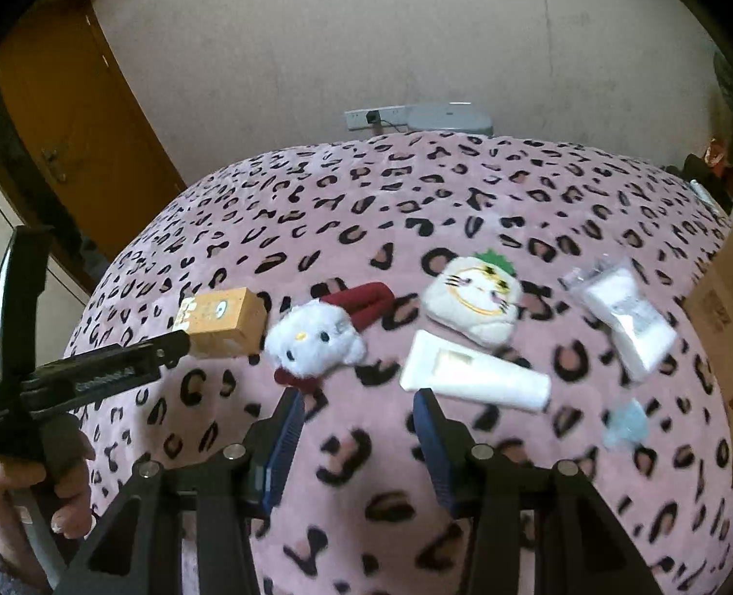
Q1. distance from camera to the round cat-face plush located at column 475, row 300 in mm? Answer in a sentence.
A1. Its depth is about 209 mm.

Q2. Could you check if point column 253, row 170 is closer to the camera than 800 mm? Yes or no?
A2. yes

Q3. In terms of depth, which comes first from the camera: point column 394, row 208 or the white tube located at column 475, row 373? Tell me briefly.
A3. the white tube located at column 475, row 373

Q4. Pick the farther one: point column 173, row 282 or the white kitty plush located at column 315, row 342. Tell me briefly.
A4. Probably point column 173, row 282.

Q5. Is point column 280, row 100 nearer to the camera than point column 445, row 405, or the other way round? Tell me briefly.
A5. Point column 445, row 405, by the look of it.

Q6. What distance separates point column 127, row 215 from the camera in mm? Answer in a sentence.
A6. The depth is 1123 mm.

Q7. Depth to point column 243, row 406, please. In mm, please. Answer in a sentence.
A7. I'd estimate 227 mm.

